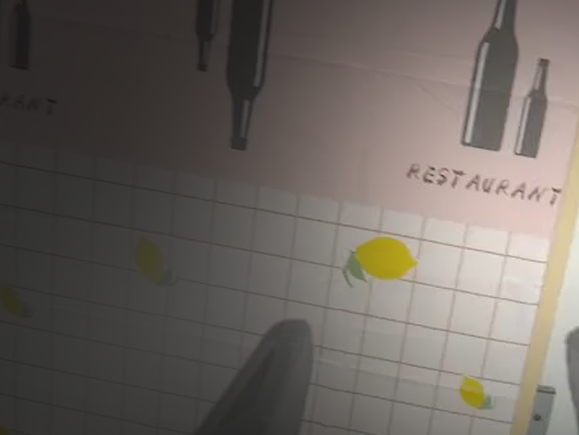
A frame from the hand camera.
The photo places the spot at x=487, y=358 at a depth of 72.1 centimetres.
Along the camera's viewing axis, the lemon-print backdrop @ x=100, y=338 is 86.7 centimetres out.
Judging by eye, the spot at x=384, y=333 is 75.5 centimetres from the camera.
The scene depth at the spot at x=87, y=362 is 87.8 centimetres.
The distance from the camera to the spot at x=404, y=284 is 74.2 centimetres.
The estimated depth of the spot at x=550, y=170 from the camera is 68.0 centimetres.
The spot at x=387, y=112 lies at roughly 72.7 centimetres from the camera.
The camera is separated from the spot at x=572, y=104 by 66.7 centimetres.
